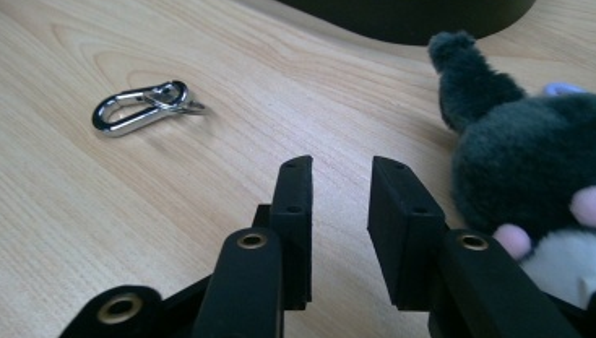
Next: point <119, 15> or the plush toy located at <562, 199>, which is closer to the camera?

I'd say the plush toy located at <562, 199>.

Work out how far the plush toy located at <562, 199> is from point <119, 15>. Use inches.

I get 9.8 in.

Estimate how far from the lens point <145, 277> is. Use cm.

It's about 13.5 cm away.

